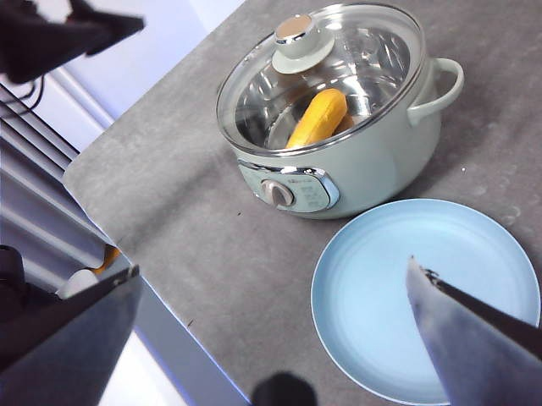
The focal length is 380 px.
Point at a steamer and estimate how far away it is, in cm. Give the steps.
Pixel: (381, 161)
Endpoints: (252, 190), (423, 29)
Size in the image = √((423 − 252)² + (190 − 29)²) = 235 px
True size ≈ 24.0 cm
Depth = focal length × true size / size in the image = 380 × 24.0 / 235 = 38.8 cm
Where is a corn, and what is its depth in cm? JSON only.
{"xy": [315, 118], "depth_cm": 45.8}
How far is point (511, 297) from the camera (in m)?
0.34
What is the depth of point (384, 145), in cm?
36.5
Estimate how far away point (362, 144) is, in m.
0.36
